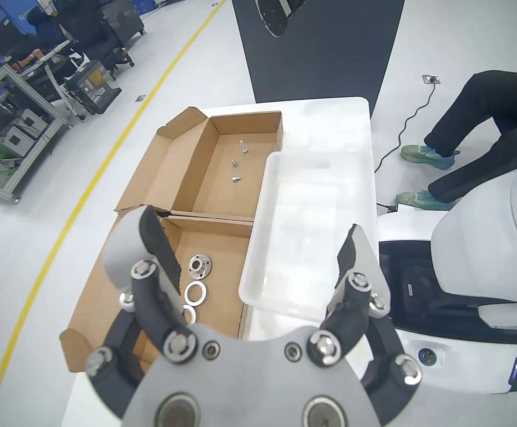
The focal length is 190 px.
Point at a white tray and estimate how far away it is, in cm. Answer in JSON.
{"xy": [311, 199], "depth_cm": 44.6}
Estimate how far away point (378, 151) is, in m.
1.288
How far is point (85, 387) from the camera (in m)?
0.384
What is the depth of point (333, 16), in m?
0.793
